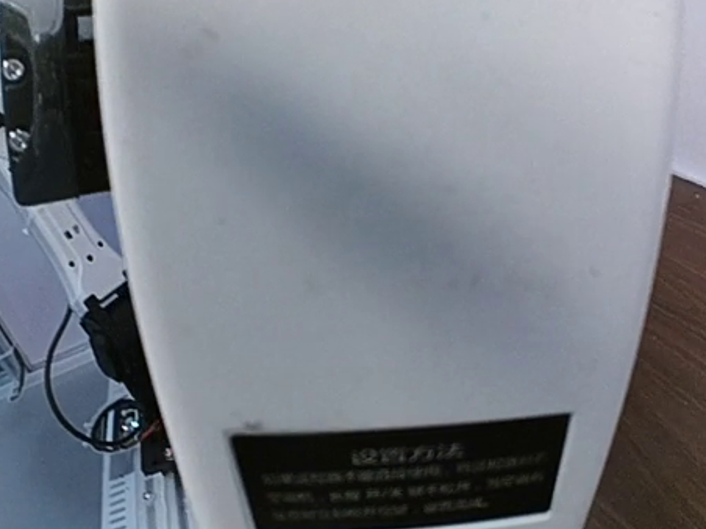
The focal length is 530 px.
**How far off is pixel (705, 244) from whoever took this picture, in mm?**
Approx. 524 millimeters.

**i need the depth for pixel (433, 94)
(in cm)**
Approx. 4.1 centimeters.

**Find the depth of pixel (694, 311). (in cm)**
Approx. 44.4 centimeters.

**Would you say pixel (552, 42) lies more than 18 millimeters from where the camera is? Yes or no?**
Yes.

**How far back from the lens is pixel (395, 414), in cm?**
Approx. 5.3 centimeters.

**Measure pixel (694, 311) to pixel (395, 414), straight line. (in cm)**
Approx. 51.3 centimeters.

